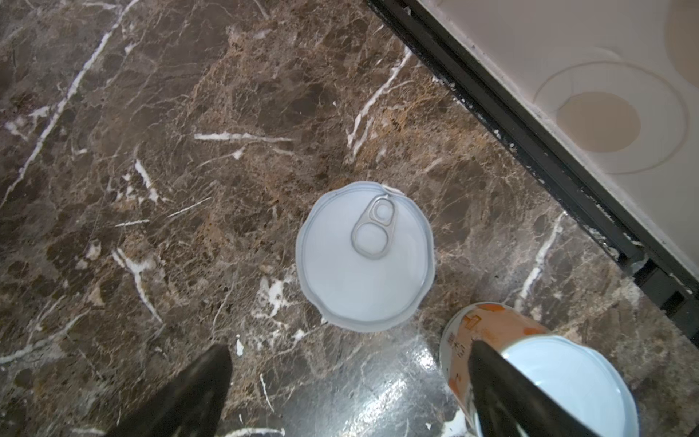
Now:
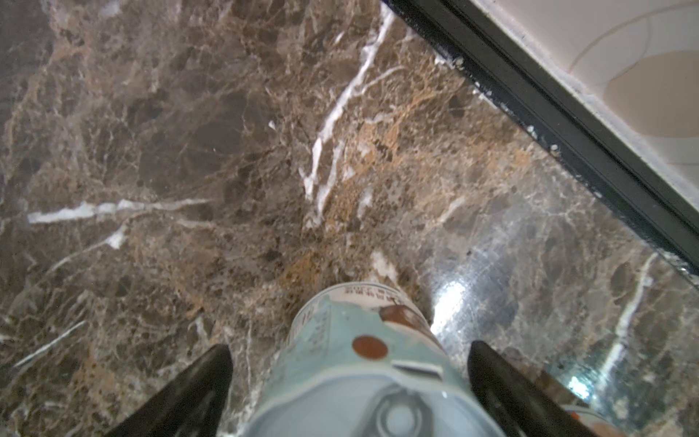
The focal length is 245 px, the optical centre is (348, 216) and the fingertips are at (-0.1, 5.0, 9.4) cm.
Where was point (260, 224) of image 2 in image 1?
[319, 157]
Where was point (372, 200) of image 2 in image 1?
[386, 153]
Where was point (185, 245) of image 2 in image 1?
[275, 163]
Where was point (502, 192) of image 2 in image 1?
[465, 158]
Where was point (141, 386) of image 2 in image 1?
[234, 241]
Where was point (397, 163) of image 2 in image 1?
[403, 133]
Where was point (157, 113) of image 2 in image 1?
[273, 89]
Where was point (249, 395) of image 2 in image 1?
[295, 258]
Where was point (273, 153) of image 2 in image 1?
[333, 119]
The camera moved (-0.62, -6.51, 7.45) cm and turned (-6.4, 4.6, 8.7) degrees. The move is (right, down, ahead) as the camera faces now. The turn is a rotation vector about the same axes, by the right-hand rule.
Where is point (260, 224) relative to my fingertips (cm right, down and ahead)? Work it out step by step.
Same point in image 1: (319, 157)
Lens distortion: small, but non-square pixels can throw off triangulation
Estimated depth ≈ 11.7 cm
Right of the camera = (x - centre x) × depth / focal length = (260 - 348) × 11.7 / 245 = -4.2 cm
Down from the camera = (y - centre y) × depth / focal length = (224 - 216) × 11.7 / 245 = 0.4 cm
Offset = (right, down, depth) - fingertips = (-4.2, 0.4, 11.7) - (-0.1, 5.0, 9.4) = (-4.1, -4.6, 2.3) cm
If I closed now, would that point be between the fingertips? no
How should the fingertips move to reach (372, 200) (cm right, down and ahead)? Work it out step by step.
Same point in image 1: (386, 153)
Lens distortion: small
With the camera's turn undone = (386, 153) rotated by (6.4, -4.6, -8.7) degrees = (355, 120)
Parallax in y = 120 - 200 = -80 px
Pixels from centre = 120 - 216 = -96 px
Depth = (focal length × move down - pixels from centre × move ahead) / parallax = (245 × (-6.51) - (-96) × 7.45) / (-80) = (-1594.95 - (-715.2)) / (-80) = -879.75 / (-80) = 11.0 cm
Right of the camera = (x - centre x) × depth / focal length = (372 - 348) × 11.0 / 245 = 1.1 cm
Down from the camera = (y - centre y) × depth / focal length = (200 - 216) × 11.0 / 245 = -0.7 cm
Offset = (right, down, depth) - fingertips = (1.1, -0.7, 11.0) - (-0.1, 5.0, 9.4) = (1.2, -5.7, 1.6) cm
If I closed now, would that point be between the fingertips? no
